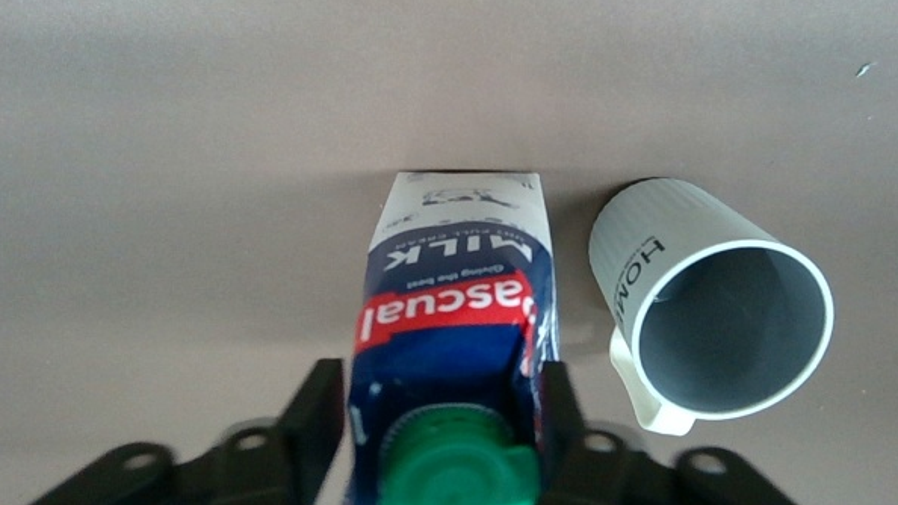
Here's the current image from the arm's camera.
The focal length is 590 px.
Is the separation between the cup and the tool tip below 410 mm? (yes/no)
yes
